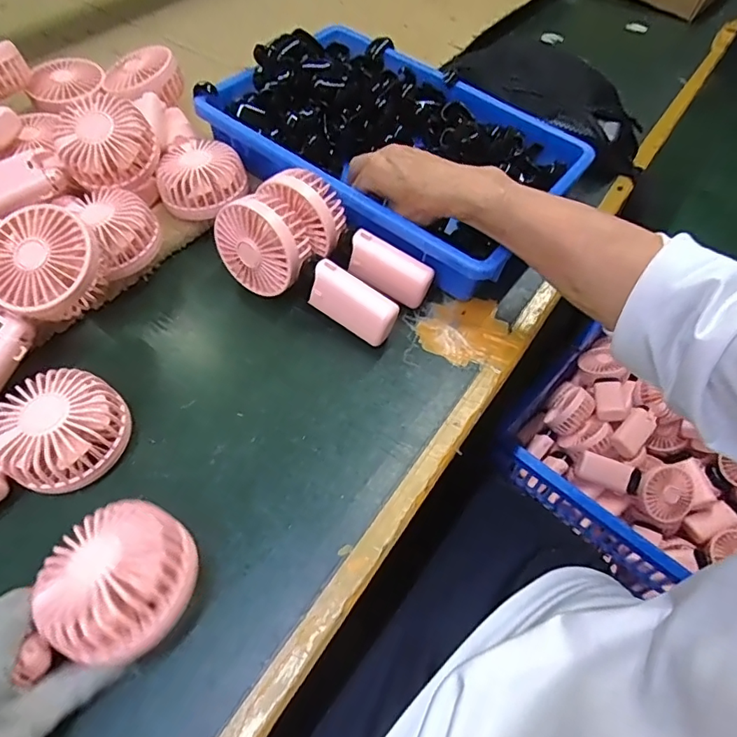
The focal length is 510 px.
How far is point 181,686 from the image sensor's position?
30.8 cm

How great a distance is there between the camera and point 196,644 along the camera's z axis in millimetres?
322

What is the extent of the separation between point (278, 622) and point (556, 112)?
59.9 cm

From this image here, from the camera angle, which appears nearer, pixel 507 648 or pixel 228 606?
pixel 228 606

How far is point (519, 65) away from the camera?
1.986 ft

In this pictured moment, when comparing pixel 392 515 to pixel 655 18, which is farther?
pixel 655 18

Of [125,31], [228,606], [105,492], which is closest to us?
[228,606]

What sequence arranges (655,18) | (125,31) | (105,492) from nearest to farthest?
(105,492) → (125,31) → (655,18)

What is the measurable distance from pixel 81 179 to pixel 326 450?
34.3 cm

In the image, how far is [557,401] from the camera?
90.0cm

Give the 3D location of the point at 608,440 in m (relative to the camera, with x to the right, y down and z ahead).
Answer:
(0.387, 0.117, 0.817)

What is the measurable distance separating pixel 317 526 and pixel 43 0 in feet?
3.065

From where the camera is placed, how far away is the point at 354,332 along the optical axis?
1.489 ft

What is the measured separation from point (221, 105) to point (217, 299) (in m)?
0.213

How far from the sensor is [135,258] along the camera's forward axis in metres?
0.460

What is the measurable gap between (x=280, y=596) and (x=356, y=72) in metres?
0.550

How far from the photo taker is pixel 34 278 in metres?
0.386

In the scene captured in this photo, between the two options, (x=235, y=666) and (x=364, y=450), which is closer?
(x=235, y=666)

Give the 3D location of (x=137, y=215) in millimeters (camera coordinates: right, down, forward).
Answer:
(-209, -138, 457)

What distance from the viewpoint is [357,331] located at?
45.1cm

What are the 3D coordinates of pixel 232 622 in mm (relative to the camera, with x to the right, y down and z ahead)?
(-89, 166, 331)

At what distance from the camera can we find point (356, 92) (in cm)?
56.9

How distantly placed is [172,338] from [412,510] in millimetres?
258
